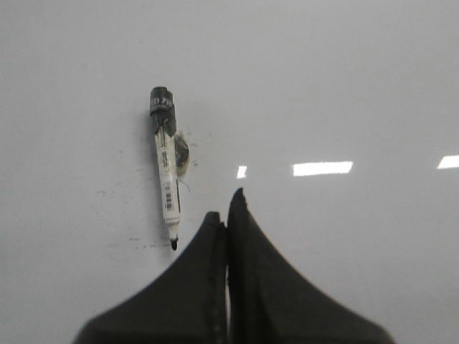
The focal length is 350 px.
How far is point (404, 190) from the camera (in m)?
0.33
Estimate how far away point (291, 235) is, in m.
0.32
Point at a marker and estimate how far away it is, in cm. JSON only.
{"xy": [161, 107], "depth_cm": 30.0}
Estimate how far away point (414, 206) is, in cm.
32.7
